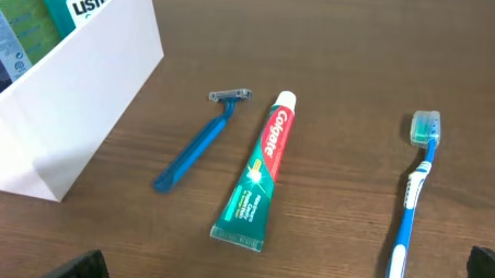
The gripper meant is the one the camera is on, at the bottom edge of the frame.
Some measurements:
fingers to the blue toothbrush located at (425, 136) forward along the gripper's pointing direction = 20.5 centimetres
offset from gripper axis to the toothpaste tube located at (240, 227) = 2.7 centimetres left; 8.0 centimetres down
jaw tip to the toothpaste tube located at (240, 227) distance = 14.7 centimetres
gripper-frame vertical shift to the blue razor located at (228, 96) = 3.1 centimetres down
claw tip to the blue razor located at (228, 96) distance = 25.6 centimetres
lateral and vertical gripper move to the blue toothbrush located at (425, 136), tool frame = 12.3 centimetres right; 5.1 centimetres down
